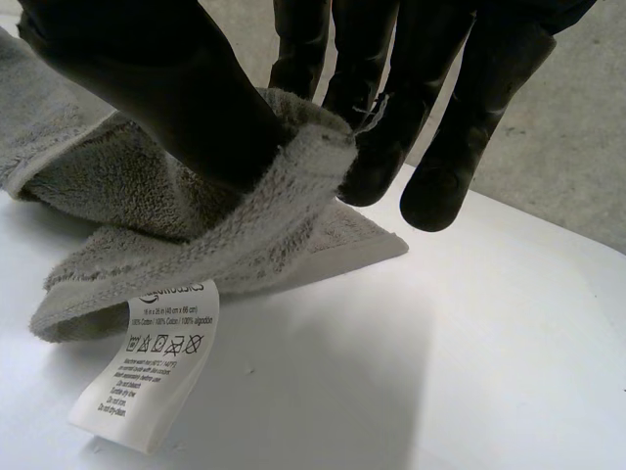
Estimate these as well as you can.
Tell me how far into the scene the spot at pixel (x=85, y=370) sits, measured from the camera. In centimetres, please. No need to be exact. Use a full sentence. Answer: Relative to the camera, the spot at pixel (x=85, y=370) sits at a depth of 15cm.
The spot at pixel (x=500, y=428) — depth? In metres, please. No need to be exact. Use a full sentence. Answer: From the lens, the spot at pixel (x=500, y=428) is about 0.18m away.
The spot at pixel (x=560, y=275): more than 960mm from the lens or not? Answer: No
